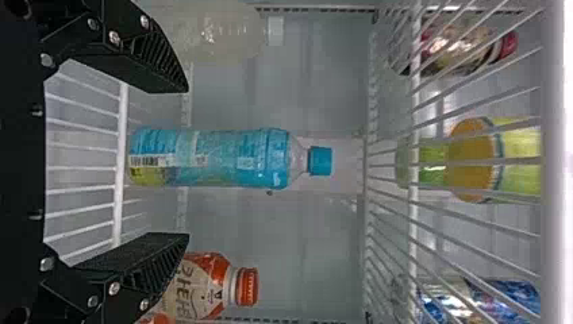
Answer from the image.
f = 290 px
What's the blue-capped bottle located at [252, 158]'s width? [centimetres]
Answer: It's about 5.4 centimetres across.
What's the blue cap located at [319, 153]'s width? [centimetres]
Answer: It's about 2.3 centimetres across.
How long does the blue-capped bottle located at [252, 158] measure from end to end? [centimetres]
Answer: That's around 20.0 centimetres.
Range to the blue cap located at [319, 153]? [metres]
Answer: The blue cap located at [319, 153] sits about 0.296 metres away.
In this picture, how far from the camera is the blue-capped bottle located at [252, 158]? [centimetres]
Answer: Close to 27.8 centimetres.
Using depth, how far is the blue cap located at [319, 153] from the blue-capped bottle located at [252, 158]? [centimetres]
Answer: Best guess: 6.8 centimetres.
